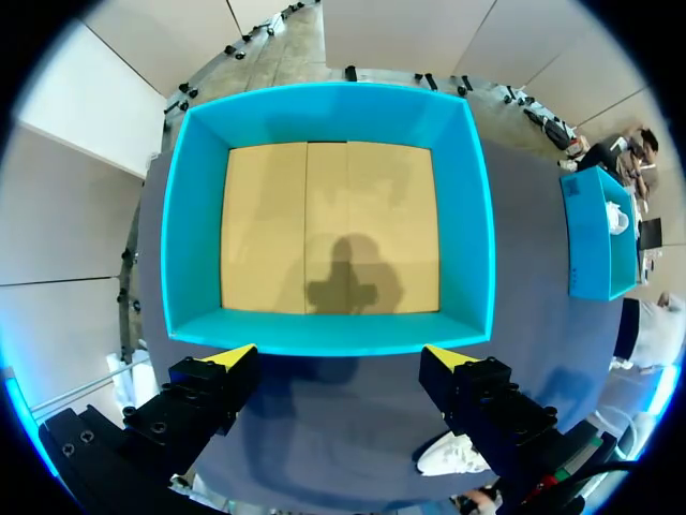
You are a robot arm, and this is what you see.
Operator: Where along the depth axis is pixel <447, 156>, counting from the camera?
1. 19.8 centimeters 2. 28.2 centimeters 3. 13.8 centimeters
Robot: 2
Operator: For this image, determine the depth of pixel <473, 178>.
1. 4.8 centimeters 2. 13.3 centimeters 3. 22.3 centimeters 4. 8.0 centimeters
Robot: 3
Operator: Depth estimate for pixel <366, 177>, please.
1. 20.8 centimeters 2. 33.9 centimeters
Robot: 2
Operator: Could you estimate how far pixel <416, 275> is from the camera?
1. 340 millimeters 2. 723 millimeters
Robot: 1
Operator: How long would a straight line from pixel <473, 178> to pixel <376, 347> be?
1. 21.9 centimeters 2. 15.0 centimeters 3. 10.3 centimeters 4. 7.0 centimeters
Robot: 1
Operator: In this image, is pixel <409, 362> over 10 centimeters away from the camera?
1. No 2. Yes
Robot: 2
